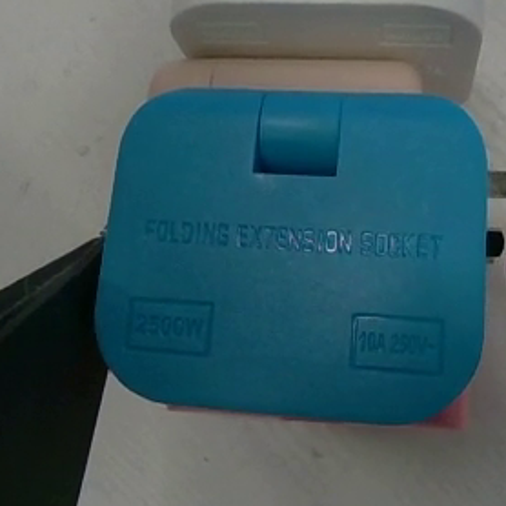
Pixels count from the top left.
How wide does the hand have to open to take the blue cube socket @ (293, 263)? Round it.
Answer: Looks like 0.06m.
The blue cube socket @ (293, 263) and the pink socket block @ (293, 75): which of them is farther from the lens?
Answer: The pink socket block is further away.
